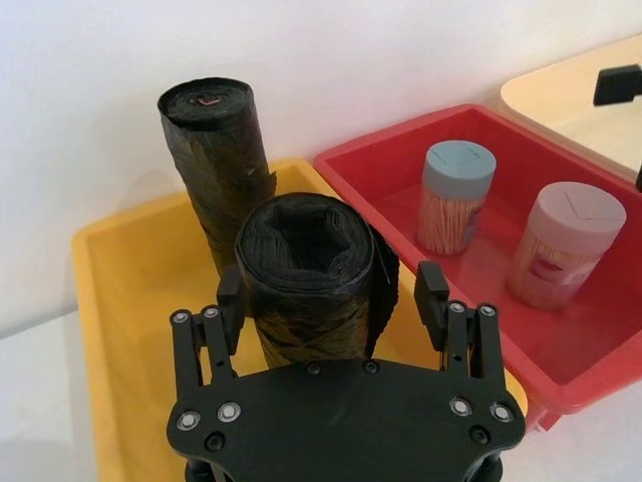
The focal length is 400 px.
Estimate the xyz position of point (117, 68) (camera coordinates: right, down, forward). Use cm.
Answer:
(-11.3, -9.7, 21.9)

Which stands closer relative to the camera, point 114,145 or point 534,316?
point 114,145

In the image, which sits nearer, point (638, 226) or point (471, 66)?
point (638, 226)

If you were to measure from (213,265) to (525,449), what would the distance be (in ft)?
0.822

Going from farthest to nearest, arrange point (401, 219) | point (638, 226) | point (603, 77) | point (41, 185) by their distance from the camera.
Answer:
point (401, 219)
point (638, 226)
point (41, 185)
point (603, 77)

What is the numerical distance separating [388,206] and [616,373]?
231 millimetres

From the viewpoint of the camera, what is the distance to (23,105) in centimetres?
20.6

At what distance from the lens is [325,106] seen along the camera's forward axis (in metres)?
0.310

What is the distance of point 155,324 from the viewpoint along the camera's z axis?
283 mm

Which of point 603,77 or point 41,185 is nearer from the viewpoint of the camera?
point 603,77

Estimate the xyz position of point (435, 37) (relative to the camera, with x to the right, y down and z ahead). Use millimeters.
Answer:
(98, -174, 333)

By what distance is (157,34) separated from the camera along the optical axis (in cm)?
22.2

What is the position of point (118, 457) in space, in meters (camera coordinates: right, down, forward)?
(-0.087, 0.092, 0.168)

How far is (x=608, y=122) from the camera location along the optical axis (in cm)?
50.9

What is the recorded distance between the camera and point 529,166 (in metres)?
0.338

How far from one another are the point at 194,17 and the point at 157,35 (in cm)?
2.4

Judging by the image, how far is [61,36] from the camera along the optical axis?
0.650 feet

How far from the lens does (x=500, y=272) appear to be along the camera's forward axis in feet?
1.049

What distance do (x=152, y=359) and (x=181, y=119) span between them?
16.4cm

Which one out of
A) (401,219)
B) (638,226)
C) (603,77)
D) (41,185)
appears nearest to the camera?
(603,77)

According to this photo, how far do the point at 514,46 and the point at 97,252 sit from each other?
0.417 m

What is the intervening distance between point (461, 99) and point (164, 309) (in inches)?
13.28

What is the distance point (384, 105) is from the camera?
344mm
